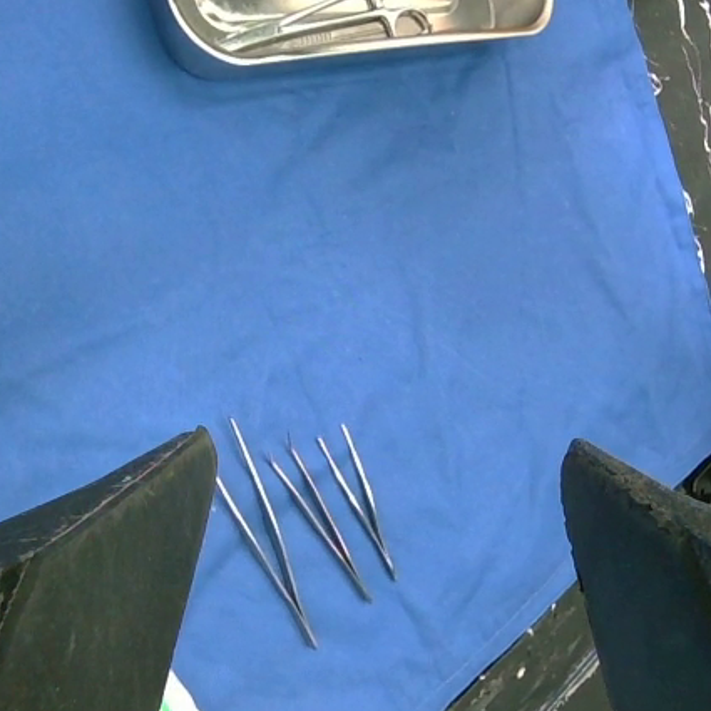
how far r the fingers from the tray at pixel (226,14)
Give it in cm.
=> 28.0
